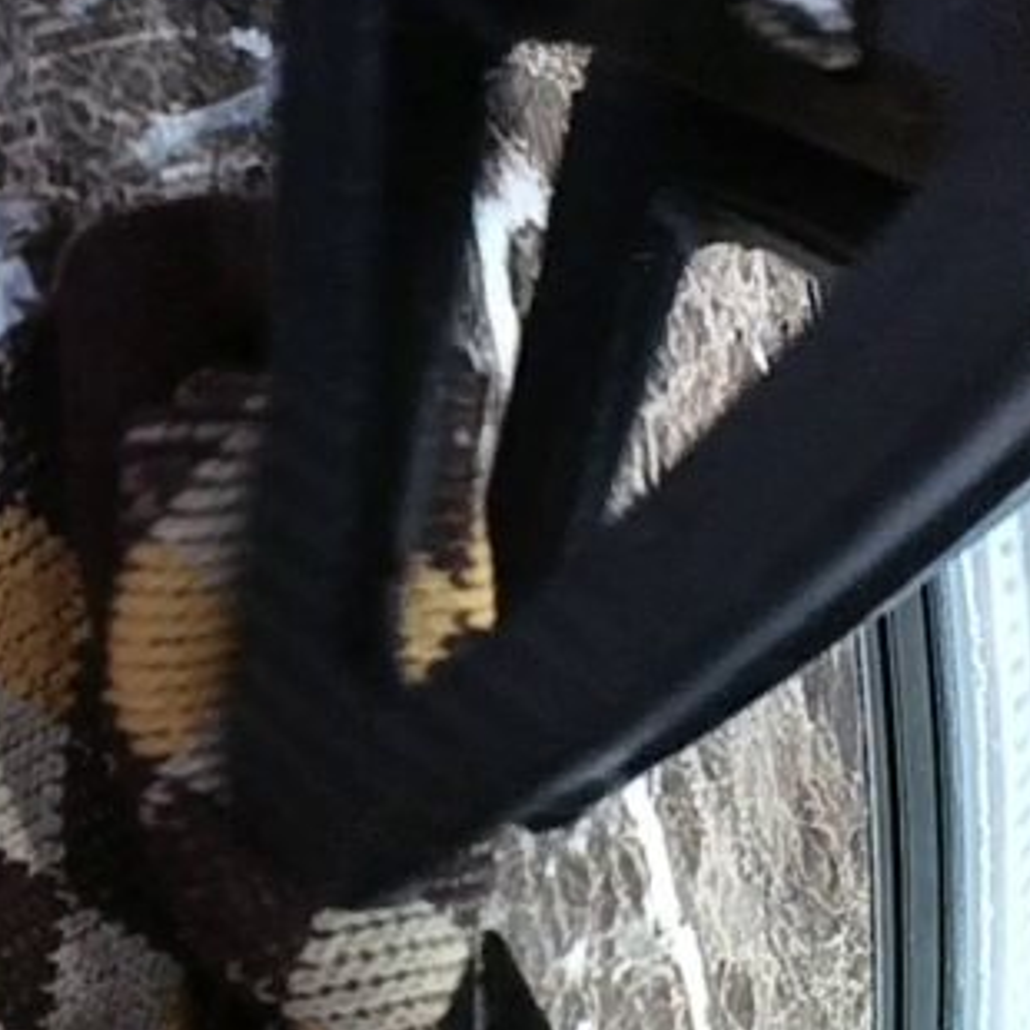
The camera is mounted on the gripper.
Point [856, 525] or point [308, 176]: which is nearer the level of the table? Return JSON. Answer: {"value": "point [308, 176]"}
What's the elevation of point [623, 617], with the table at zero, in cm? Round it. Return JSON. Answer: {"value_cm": 5}
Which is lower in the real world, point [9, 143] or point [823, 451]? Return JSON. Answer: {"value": "point [9, 143]"}
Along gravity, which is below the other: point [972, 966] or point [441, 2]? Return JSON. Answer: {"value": "point [972, 966]"}
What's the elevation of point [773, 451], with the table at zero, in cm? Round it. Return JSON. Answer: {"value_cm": 6}
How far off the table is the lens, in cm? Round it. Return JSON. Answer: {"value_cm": 9}
